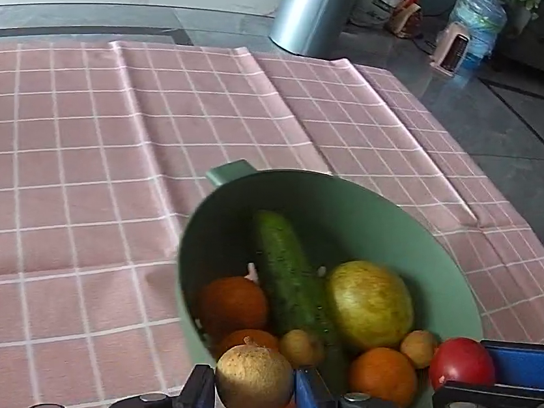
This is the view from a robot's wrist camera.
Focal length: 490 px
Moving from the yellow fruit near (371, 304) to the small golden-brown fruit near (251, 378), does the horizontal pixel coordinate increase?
no
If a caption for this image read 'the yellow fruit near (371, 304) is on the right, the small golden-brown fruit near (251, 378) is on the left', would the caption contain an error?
no
